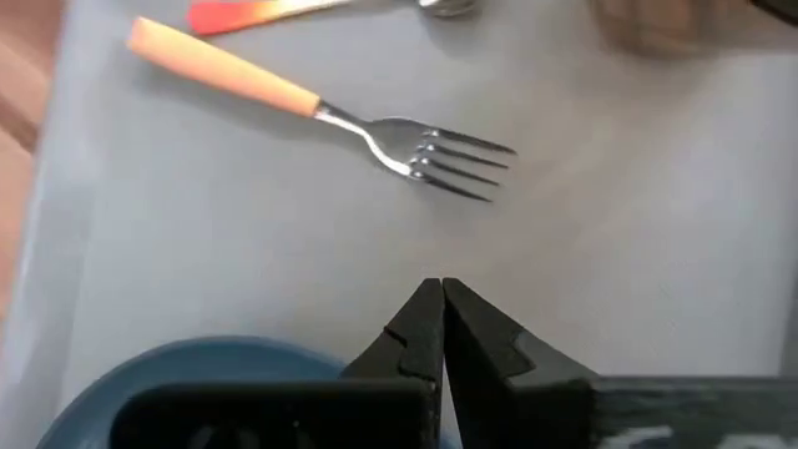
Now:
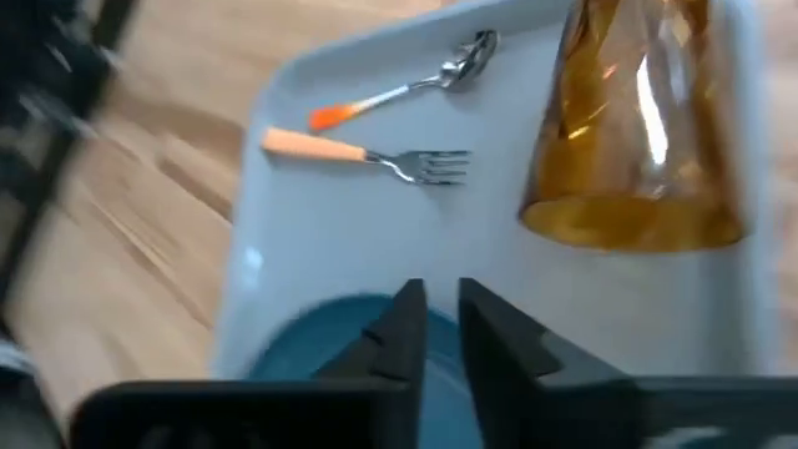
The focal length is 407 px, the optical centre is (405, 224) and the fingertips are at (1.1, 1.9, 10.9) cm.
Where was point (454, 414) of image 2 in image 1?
out of view
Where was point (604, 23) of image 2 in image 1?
out of view
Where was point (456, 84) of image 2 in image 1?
[444, 5]
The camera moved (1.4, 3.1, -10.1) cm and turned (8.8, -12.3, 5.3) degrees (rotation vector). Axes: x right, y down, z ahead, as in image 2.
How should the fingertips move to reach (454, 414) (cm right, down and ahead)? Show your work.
Match in image 1: out of view, so can't triangulate
Depth by eye: about 24.0 cm
Right of the camera = (x - centre x) * depth / focal length = (454 - 405) * 24.0 / 407 = 2.9 cm
Down from the camera = (y - centre y) * depth / focal length = (414 - 224) * 24.0 / 407 = 11.2 cm
Offset = (right, down, depth) - fingertips = (2.9, 11.2, 24.0) - (1.1, 1.9, 10.9) = (1.8, 9.3, 13.1) cm
Would the fingertips close on that exact spot? no
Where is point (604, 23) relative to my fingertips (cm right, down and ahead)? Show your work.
Match in image 1: out of view, so can't triangulate
Depth by eye: about 12.7 cm
Right of the camera: about 6.3 cm
Down from the camera: about -6.4 cm
Offset = (right, down, depth) - fingertips = (6.3, -6.4, 12.7) - (1.1, 1.9, 10.9) = (5.2, -8.3, 1.8) cm
Would the fingertips close on that exact spot? no
